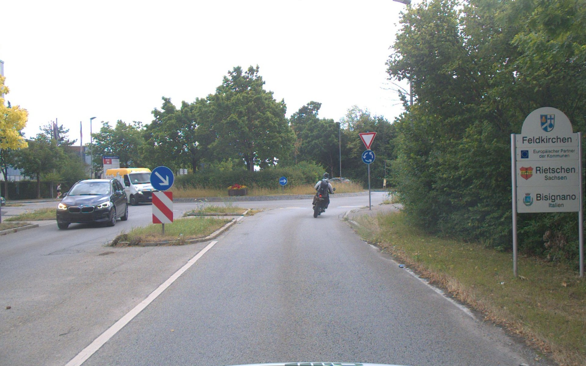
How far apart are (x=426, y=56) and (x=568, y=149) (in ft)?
12.9

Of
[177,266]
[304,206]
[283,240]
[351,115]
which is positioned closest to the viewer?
[177,266]

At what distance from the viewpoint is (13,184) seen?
49.2 meters

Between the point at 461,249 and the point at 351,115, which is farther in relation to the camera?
the point at 351,115

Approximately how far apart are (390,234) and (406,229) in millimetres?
844

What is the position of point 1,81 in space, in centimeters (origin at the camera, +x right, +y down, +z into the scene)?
(-980, -310, 1629)

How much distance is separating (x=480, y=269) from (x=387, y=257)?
209 centimetres

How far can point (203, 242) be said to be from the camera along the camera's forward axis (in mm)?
12017

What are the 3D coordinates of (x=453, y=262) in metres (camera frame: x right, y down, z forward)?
(2.83, 1.42, 8.94)

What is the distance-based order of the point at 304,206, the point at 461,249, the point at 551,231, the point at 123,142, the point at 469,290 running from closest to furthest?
1. the point at 469,290
2. the point at 551,231
3. the point at 461,249
4. the point at 304,206
5. the point at 123,142

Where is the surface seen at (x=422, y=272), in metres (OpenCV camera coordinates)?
(2.08, 1.47, 8.18)

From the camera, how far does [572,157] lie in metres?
7.76

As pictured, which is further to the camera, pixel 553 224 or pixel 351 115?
pixel 351 115

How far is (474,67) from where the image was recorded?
36.8 feet

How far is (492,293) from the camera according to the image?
6628 mm

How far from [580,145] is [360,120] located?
58399 mm

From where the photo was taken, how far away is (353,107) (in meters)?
66.6

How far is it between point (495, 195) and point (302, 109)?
70933 mm

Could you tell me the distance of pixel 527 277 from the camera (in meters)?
7.76

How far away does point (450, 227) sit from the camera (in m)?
12.0

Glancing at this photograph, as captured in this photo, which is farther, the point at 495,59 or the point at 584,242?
the point at 495,59

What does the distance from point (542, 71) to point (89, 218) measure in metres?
14.4

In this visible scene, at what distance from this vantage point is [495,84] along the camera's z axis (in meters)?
10.1
